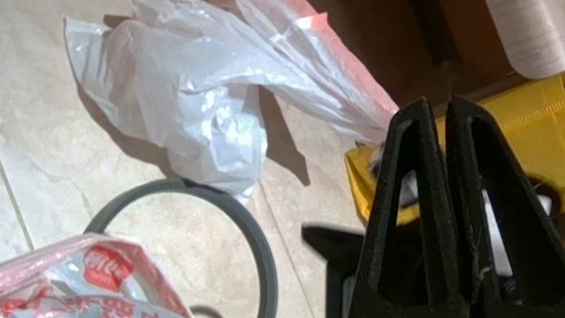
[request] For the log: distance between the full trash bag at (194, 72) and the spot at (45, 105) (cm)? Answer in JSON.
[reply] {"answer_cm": 17.2}
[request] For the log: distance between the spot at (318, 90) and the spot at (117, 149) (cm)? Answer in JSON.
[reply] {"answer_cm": 23.7}
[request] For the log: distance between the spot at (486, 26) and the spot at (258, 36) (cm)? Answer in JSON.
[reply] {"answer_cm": 61.8}
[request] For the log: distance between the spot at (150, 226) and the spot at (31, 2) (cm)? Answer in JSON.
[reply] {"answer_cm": 28.0}
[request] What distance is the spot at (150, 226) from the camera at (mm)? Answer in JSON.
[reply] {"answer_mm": 739}
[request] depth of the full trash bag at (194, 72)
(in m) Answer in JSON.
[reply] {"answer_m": 0.652}
